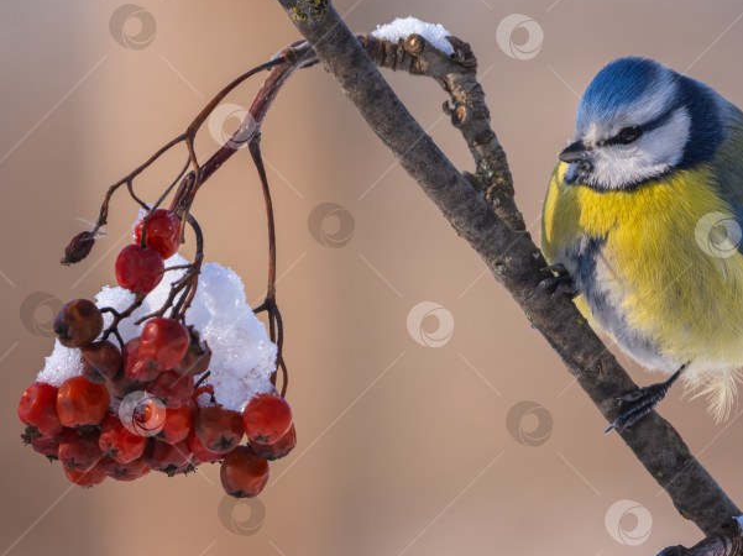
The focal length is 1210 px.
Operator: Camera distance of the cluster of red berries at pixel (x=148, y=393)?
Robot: 253 mm
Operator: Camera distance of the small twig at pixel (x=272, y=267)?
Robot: 268 mm
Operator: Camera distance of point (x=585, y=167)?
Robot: 397 mm
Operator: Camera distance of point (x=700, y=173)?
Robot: 400 mm
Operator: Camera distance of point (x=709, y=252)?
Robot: 389 mm
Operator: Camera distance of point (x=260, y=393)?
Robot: 263 mm
